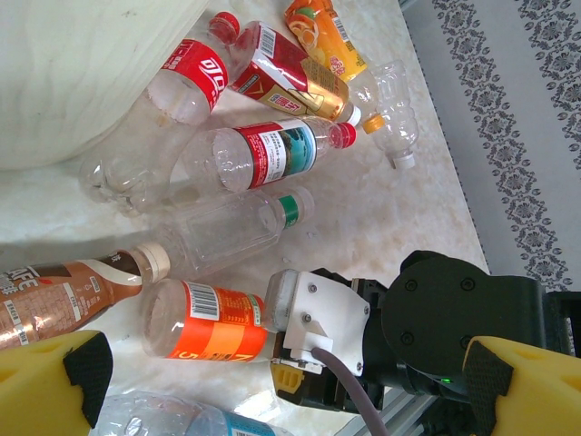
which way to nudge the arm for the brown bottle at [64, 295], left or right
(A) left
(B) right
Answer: A
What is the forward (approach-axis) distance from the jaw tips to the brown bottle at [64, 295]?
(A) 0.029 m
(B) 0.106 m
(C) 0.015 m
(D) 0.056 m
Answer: B
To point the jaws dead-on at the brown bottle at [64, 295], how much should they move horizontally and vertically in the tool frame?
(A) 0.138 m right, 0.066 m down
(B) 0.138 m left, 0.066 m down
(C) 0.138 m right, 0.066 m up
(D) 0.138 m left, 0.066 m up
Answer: B
